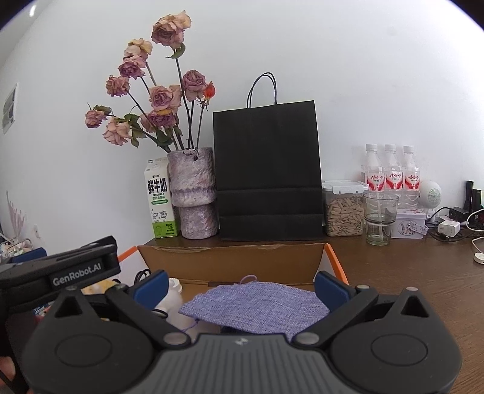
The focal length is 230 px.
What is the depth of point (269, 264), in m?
0.345
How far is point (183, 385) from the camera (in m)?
0.037
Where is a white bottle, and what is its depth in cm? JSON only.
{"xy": [174, 295], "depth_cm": 26.3}
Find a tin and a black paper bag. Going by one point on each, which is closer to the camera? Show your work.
Tin: pixel (408, 224), depth ≈ 44.2 cm
Black paper bag: pixel (268, 172), depth ≈ 52.2 cm
Depths: 44.2 < 52.2
Closer: tin
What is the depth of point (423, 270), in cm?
30.8
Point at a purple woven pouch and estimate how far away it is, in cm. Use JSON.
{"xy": [257, 306], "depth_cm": 20.5}
